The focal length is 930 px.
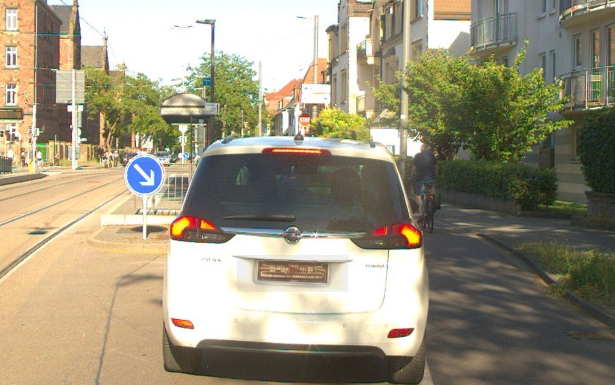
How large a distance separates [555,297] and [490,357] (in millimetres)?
3897

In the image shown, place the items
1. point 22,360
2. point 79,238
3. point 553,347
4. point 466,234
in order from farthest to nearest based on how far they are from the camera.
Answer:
point 466,234 > point 79,238 > point 553,347 > point 22,360

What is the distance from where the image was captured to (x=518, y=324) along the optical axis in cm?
909

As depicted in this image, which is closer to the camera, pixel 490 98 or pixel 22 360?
pixel 22 360

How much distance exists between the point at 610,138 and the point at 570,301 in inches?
327

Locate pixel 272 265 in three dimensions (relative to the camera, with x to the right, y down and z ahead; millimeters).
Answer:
(-222, 434, 5853)

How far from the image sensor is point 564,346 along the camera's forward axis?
8095mm

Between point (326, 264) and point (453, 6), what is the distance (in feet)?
151

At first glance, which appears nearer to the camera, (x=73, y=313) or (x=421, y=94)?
(x=73, y=313)

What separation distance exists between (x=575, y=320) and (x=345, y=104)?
6005 cm

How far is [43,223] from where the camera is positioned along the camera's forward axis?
64.7 ft

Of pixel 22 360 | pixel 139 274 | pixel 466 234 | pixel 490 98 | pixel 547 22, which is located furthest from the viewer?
pixel 547 22

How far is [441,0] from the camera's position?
49992 mm

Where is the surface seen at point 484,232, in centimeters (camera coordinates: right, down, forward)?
(356, 76, 1905)

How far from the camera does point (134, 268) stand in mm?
12189

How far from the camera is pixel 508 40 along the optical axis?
3635cm

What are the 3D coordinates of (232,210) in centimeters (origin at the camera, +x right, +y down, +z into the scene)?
(-47, 11, 582)

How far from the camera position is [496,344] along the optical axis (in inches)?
315

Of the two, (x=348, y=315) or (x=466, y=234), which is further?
(x=466, y=234)

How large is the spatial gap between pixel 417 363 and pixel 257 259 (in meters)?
1.29

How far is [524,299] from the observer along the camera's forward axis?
10.7 metres

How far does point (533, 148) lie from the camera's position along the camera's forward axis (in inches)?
1147

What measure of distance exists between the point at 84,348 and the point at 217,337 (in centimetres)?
194
